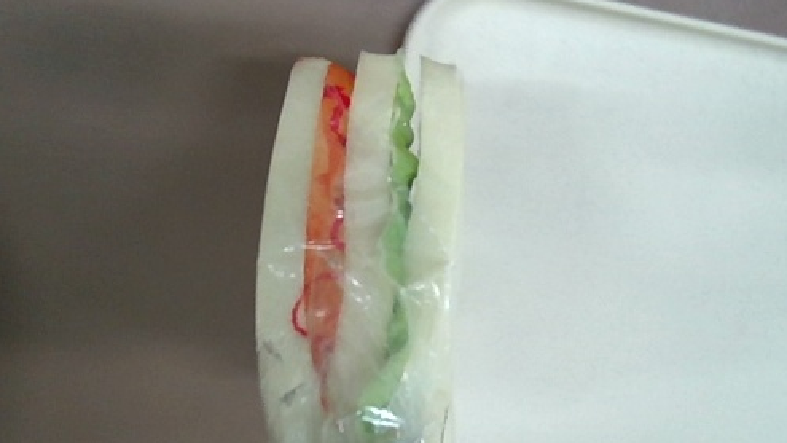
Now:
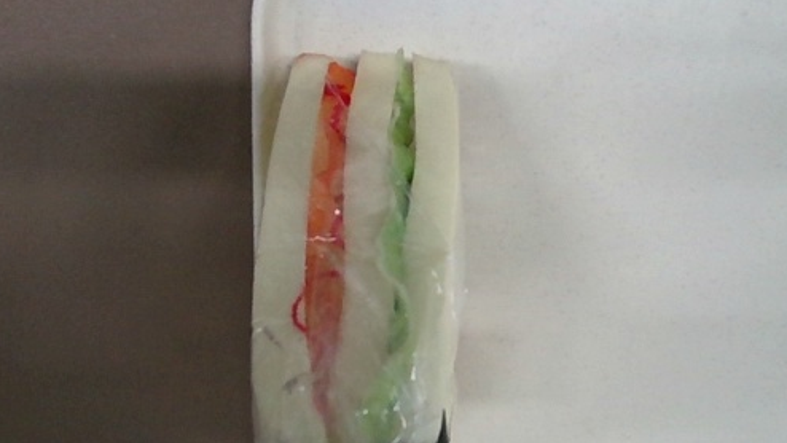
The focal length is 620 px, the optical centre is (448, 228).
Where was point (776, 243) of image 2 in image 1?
[744, 243]
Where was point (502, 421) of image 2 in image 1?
[533, 356]
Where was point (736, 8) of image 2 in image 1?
[739, 74]
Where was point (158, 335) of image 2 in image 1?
hidden
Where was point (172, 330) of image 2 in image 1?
hidden
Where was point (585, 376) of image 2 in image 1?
[596, 328]
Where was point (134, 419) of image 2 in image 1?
hidden
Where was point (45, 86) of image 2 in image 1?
[232, 77]
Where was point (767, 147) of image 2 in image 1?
[746, 174]
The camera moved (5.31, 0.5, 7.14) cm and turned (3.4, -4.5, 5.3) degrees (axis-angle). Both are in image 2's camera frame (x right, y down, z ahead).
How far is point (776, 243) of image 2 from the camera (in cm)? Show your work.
In image 1: (744, 243)
Lens distortion: small
Corrected for the turn = (744, 243) rotated by (-3.4, 4.5, -5.3) degrees = (809, 250)
Disparity in x = 809 - 776 = 33 px
Pixels from centre = 809 - 448 = 361 px
Depth = (focal length * move right - pixels from centre * move ahead) / disparity = (620 * 5.31 - 361 * 7.14) / 33 = (3292.2 - 2577.54) / 33 = 714.66 / 33 = 21.7 cm
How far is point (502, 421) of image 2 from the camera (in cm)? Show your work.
In image 1: (533, 356)
Lens distortion: small
Corrected for the turn = (533, 356) rotated by (-3.4, 4.5, -5.3) degrees = (598, 386)
Disparity in x = 598 - 502 = 96 px
Pixels from centre = 598 - 448 = 150 px
Depth = (focal length * move right - pixels from centre * move ahead) / disparity = (620 * 5.31 - 150 * 7.14) / 96 = (3292.2 - 1071) / 96 = 2221.2 / 96 = 23.1 cm
